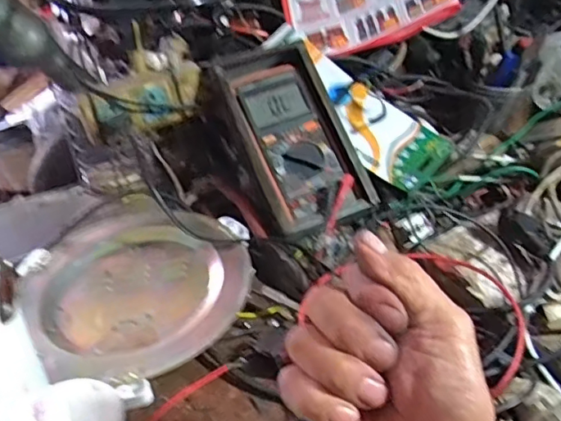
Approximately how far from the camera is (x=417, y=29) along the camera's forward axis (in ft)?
2.286

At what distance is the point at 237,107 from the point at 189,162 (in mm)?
140

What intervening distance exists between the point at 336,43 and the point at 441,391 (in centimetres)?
54.6

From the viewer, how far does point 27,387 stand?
297 mm

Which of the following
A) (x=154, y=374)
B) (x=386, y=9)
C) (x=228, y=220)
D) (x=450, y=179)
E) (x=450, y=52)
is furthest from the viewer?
(x=450, y=52)

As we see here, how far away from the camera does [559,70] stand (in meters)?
0.648

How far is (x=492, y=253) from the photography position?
501mm

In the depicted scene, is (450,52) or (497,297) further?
(450,52)

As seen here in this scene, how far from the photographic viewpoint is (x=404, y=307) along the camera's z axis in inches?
9.97

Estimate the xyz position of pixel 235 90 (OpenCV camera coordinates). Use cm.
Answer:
(-4.9, -13.0, 58.4)

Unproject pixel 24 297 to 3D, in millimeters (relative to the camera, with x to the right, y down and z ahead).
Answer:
(-232, 79, 493)

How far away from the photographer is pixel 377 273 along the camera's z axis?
0.856 feet

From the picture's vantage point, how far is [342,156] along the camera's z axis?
1.852ft

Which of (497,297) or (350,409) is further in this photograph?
(497,297)

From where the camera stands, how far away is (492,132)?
25.95 inches

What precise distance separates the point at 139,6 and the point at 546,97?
48.9cm

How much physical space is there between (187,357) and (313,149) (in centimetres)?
25.4

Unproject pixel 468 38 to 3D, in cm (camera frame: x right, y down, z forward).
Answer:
(26.5, -24.3, 75.5)

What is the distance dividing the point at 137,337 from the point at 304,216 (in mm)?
195

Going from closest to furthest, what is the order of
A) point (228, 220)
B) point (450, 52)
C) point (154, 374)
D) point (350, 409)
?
1. point (350, 409)
2. point (154, 374)
3. point (228, 220)
4. point (450, 52)

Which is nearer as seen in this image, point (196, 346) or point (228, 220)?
point (196, 346)

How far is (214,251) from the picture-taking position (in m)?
0.517

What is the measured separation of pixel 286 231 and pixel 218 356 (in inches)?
5.45
